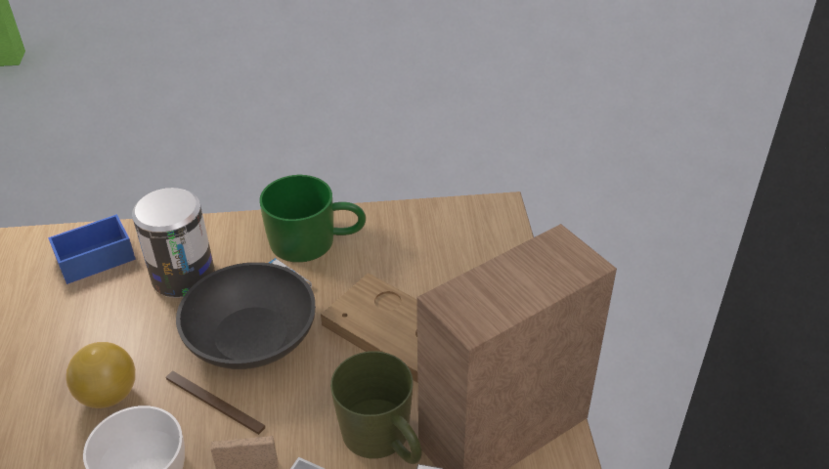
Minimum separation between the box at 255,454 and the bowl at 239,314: 9.2 centimeters
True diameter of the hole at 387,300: 3.0 centimeters
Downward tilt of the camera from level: 42°
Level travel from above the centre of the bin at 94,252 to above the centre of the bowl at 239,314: 24.1 centimeters
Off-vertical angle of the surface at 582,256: 90°
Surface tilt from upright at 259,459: 0°
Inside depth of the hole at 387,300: 0.3 centimeters
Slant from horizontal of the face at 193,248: 90°
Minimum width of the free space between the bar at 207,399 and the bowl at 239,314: 2.7 centimeters
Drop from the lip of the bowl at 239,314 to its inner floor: 3.8 centimeters
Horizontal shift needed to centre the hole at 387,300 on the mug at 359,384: 16.2 centimeters
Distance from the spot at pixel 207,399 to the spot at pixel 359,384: 16.0 centimeters
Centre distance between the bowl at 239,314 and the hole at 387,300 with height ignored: 15.4 centimeters
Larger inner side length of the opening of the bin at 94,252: 7.7 centimeters
